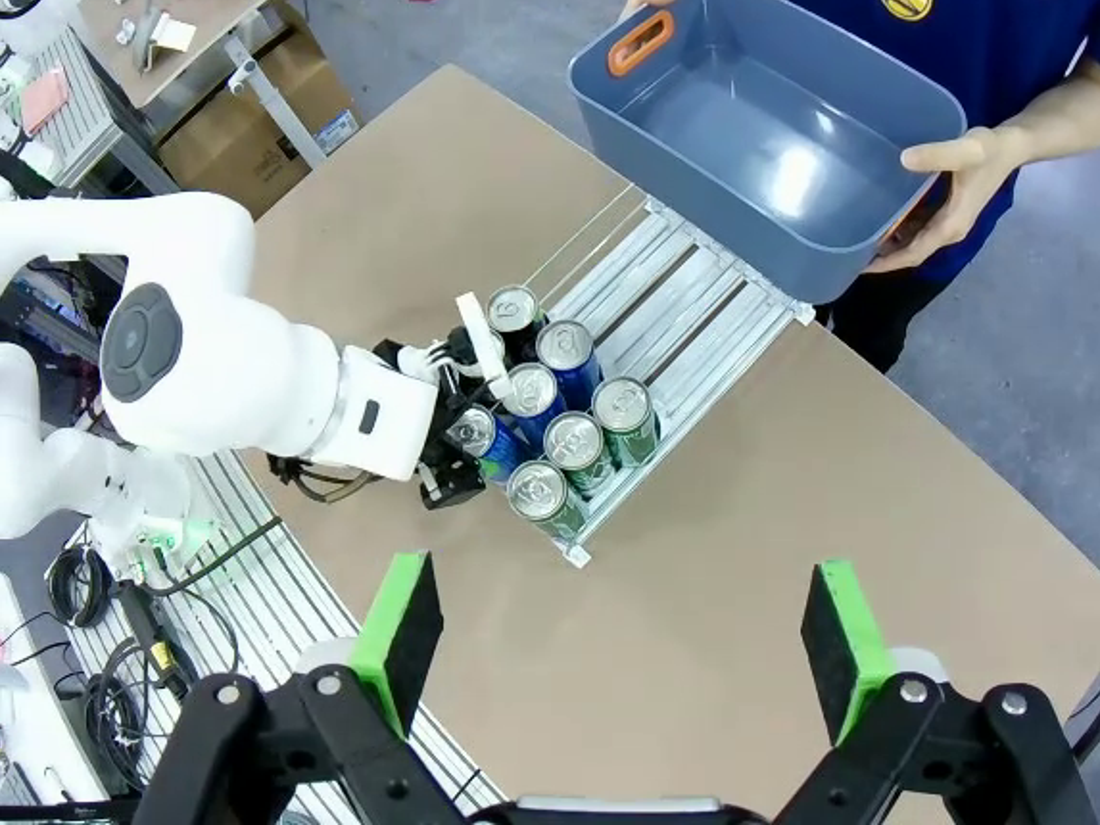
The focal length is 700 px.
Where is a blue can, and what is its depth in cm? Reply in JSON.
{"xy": [563, 344], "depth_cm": 63.1}
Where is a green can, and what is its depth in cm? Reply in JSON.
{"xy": [622, 407], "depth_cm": 60.2}
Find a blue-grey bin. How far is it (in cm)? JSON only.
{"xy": [738, 106], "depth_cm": 60.6}
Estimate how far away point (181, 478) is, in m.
0.907
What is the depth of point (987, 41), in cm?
51.0
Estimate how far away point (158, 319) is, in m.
0.314
